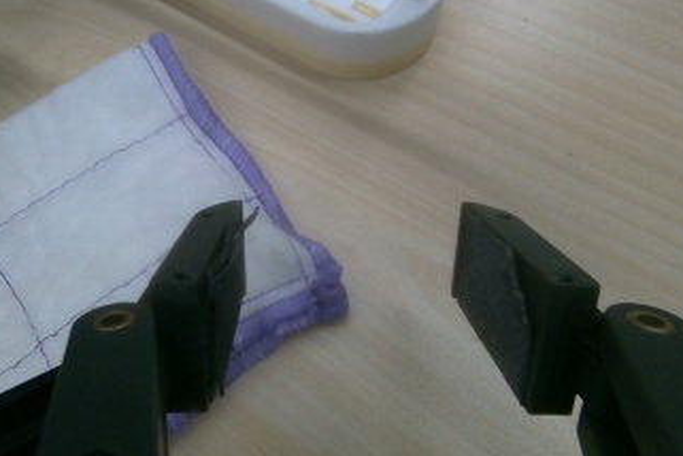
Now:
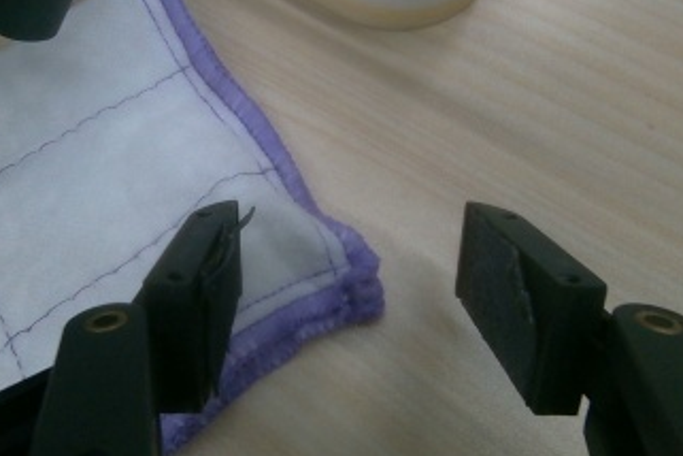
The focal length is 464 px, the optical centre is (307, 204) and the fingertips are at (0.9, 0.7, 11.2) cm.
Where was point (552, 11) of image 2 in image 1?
[487, 61]
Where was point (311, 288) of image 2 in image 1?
[287, 293]
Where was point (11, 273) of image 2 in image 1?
[40, 288]
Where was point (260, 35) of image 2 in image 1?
[245, 87]
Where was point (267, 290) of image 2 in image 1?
[250, 295]
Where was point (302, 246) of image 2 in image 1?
[278, 258]
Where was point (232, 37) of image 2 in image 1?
[223, 89]
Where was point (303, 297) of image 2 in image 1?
[280, 300]
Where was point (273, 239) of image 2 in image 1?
[255, 253]
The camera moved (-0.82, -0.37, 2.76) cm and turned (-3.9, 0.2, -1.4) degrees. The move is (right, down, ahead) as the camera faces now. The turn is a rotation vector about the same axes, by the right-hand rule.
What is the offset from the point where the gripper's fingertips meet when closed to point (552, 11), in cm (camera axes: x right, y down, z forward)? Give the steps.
Match in image 1: (487, 61)
Lens distortion: small
Corrected for the turn = (487, 61) rotated by (3.9, -0.2, 1.4) degrees = (493, 30)
Shift in x = 493 - 552 = -59 px
Pixels from centre = 493 - 307 = 186 px
Depth = (focal length * move right - pixels from centre * move ahead) / shift = (464 * (-0.82) - 186 * 2.76) / (-59) = (-380.48 - 513.36) / (-59) = -893.84 / (-59) = 15.1 cm
Right of the camera = (x - centre x) * depth / focal length = (552 - 307) * 15.1 / 464 = 8.0 cm
Down from the camera = (y - centre y) * depth / focal length = (11 - 204) * 15.1 / 464 = -6.3 cm
From the fingertips = (right, down, depth) - fingertips = (8.0, -6.3, 15.1) - (0.9, 0.7, 11.2) = (7.1, -7.0, 3.9) cm
Between the fingers? no
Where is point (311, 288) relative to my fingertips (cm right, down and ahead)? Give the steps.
Match in image 1: (287, 293)
Lens distortion: small
Corrected for the turn = (287, 293) rotated by (3.9, -0.2, 1.4) degrees = (284, 260)
Shift in y = 260 - 288 = -28 px
Pixels from centre = 260 - 204 = 56 px
Depth = (focal length * move down - pixels from centre * move ahead) / shift = (464 * (-0.37) - 56 * 2.76) / (-28) = (-171.68 - 154.56) / (-28) = -326.24 / (-28) = 11.7 cm
Right of the camera = (x - centre x) * depth / focal length = (311 - 307) * 11.7 / 464 = 0.1 cm
Down from the camera = (y - centre y) * depth / focal length = (288 - 204) * 11.7 / 464 = 2.1 cm
From the fingertips = (right, down, depth) - fingertips = (0.1, 2.1, 11.7) - (0.9, 0.7, 11.2) = (-0.8, 1.4, 0.5) cm
Between the fingers? maybe
